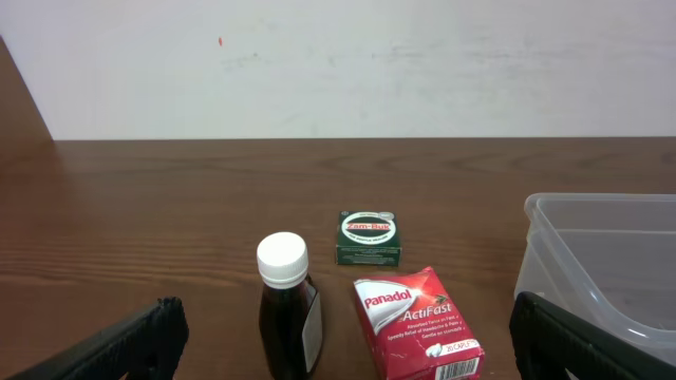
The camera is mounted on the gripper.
Q: If this photo were rotated 180 degrees, which side would the container seen at (599, 260) be on, right or left?
A: Left
Q: If I rotate the picture 270 degrees clockwise, is the gripper below or above the red Panadol packet seen at (426, 347)?
A: Below
